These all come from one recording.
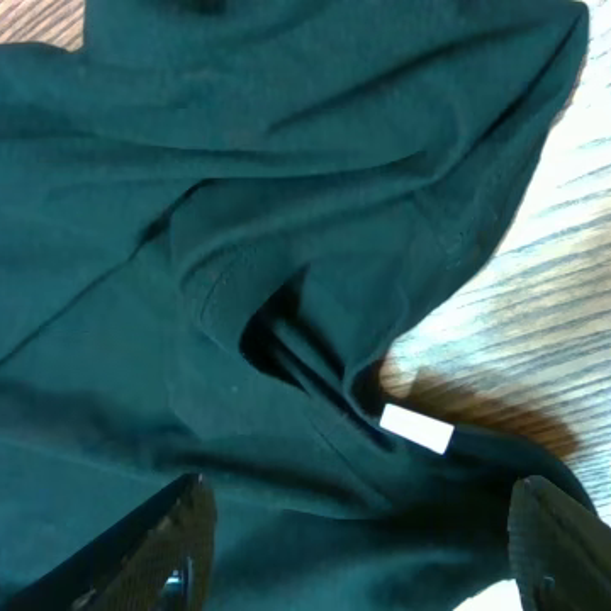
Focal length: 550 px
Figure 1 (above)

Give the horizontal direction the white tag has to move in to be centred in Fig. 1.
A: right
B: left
B
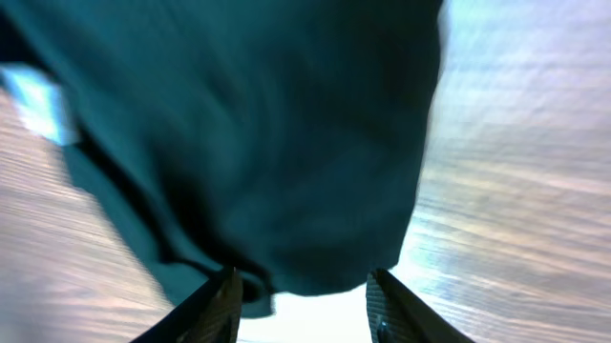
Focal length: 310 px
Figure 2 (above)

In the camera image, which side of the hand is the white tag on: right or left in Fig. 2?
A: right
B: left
B
